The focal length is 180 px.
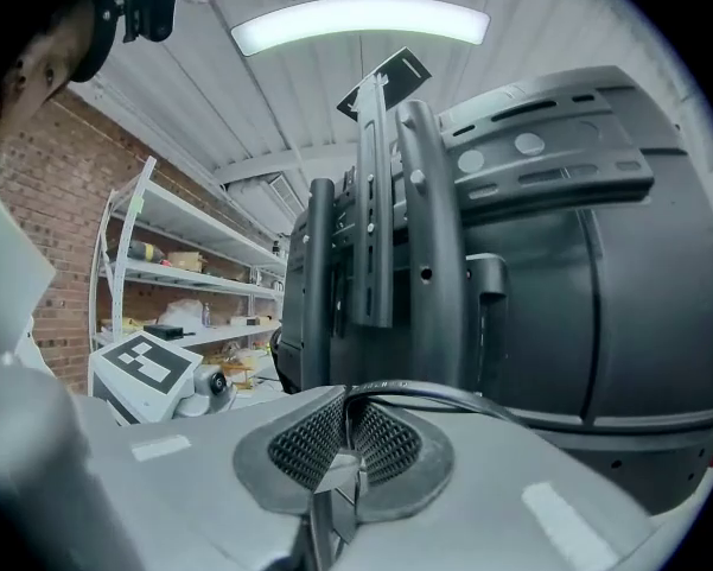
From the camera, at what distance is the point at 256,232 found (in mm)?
2568

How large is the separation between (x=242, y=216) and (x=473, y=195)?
2.814 m

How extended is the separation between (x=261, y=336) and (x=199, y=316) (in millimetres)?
1592

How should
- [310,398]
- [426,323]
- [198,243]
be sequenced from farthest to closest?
[198,243], [426,323], [310,398]

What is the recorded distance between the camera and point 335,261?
1.137ft

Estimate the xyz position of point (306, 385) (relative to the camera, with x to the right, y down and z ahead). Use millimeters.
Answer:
(-82, 165, 265)

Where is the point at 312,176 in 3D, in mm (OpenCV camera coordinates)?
(-506, -1292, 1915)

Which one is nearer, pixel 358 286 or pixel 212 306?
pixel 358 286

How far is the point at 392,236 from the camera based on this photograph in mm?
229

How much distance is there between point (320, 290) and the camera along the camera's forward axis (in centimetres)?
29.2

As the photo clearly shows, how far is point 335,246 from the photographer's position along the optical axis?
1.076 ft

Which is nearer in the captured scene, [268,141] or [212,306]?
[268,141]

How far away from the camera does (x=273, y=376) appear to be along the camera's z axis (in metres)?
2.290

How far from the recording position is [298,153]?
1489mm

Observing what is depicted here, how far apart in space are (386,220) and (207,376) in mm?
256

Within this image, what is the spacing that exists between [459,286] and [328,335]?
0.725 feet

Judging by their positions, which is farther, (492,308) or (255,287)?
(255,287)

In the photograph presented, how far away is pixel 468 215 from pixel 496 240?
2.52 inches

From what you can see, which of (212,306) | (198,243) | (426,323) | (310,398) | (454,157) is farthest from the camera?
(212,306)

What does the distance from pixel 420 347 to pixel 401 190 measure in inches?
7.99

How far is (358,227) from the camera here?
0.912 feet

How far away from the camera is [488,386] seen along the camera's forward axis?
7.01 inches

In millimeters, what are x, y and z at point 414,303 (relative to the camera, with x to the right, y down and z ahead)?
(49, 15, 146)
